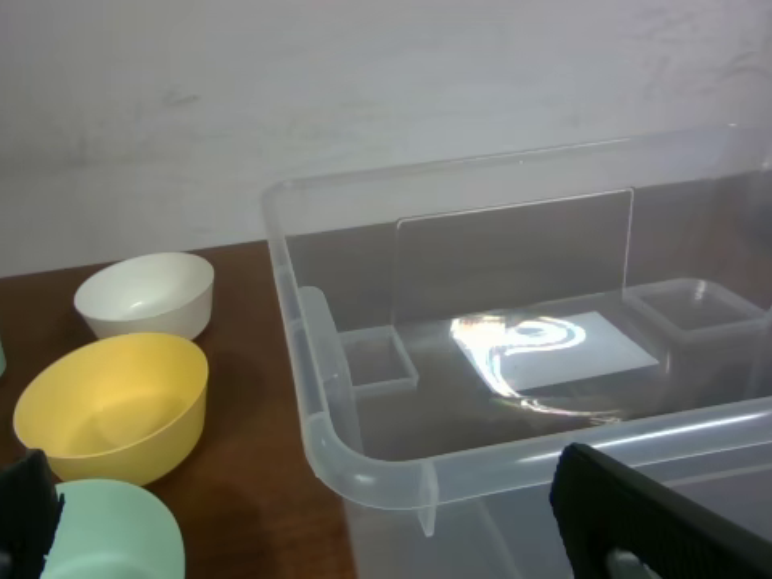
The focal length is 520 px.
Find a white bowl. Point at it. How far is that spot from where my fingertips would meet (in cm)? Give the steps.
Where the fingertips would meet: pixel (306, 475), depth ≈ 9.5 cm
White bowl: pixel (145, 295), depth ≈ 49.9 cm
Forward = object depth - fingertip depth = 49.9 - 9.5 = 40.4 cm
Right of the fingertips ≈ -15.7 cm
Down from the fingertips ≈ -3.0 cm
Distance = √(forward² + right² + down²) = √(40.4² + (-15.7)² + (-3.0)²) = 43.4 cm
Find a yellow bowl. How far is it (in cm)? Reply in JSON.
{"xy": [110, 409], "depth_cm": 37.3}
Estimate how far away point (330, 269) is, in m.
0.401
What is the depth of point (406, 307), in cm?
42.7
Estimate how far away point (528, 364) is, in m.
0.381
